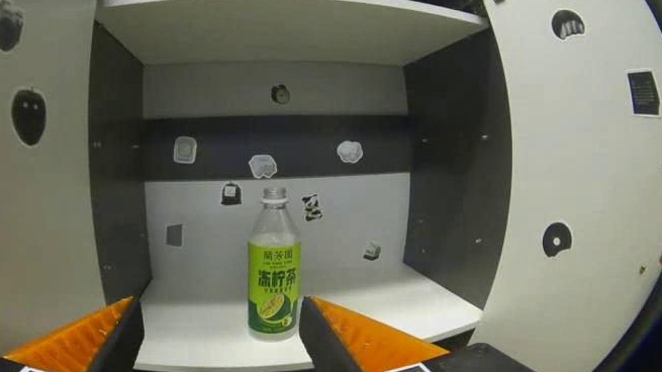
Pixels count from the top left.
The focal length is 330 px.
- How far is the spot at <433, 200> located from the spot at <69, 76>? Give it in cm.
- Approximately 54.4 cm.
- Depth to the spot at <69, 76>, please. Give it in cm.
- Approximately 17.5 cm.
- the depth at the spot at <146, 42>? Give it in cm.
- Approximately 34.1 cm.
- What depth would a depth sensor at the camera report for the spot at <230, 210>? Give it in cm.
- Approximately 51.0 cm.
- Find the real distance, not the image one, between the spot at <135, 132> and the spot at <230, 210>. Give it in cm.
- Approximately 21.0 cm.
